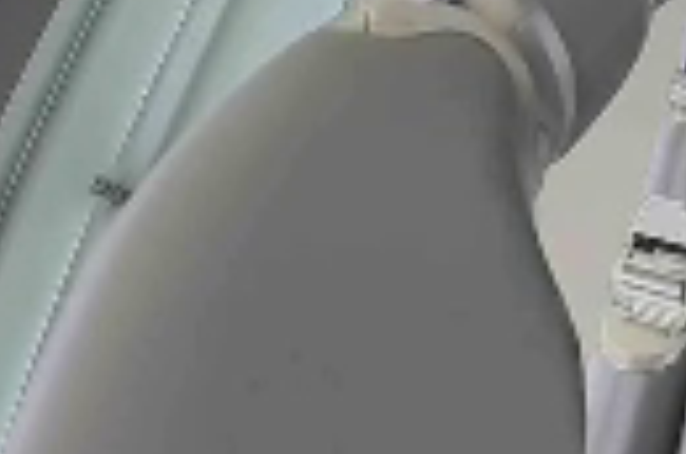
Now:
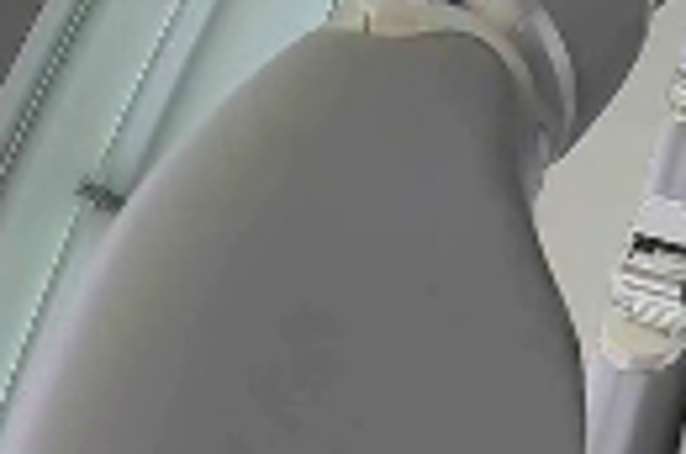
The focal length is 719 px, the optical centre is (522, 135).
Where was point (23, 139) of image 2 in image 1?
[38, 138]
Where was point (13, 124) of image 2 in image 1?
[27, 123]
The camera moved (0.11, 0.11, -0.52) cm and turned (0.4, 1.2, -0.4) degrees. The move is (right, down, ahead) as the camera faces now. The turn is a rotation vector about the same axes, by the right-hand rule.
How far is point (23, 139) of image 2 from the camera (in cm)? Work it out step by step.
In image 1: (38, 138)
Lens distortion: too large to triangulate
Depth by eye ≈ 142.6 cm
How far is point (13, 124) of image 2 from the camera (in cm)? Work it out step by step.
In image 1: (27, 123)
Lens distortion: too large to triangulate
Depth by eye ≈ 138.7 cm
